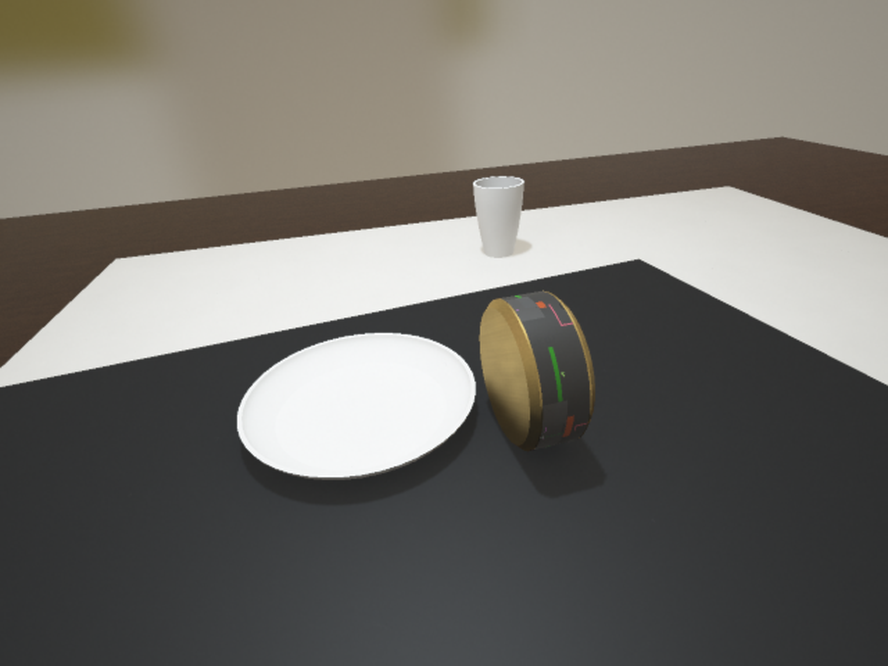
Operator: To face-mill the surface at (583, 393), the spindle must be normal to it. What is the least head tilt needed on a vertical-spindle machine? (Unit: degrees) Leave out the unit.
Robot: 76
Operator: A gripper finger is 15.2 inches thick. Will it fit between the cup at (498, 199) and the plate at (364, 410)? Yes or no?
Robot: No
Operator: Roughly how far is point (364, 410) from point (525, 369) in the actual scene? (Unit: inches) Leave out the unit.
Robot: 5.0
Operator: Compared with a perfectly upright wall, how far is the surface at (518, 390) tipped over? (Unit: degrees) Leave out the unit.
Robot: 0
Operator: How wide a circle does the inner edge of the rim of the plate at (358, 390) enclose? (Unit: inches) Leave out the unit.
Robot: 5.6
